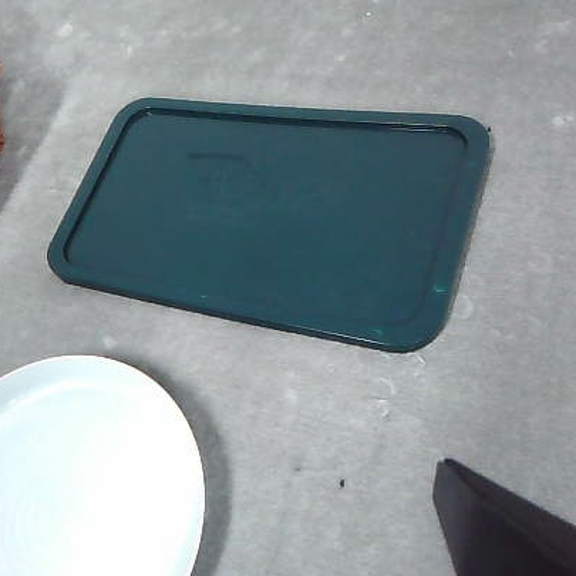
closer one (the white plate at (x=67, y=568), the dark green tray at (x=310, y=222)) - the white plate
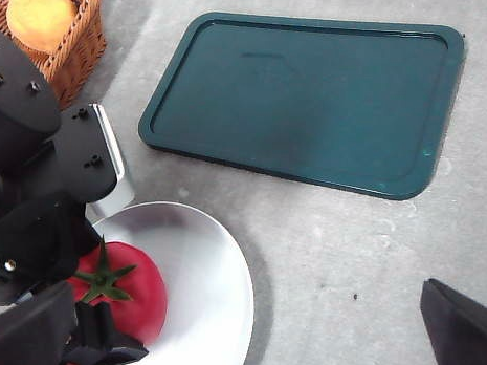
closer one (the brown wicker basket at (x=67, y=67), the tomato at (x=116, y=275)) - the tomato
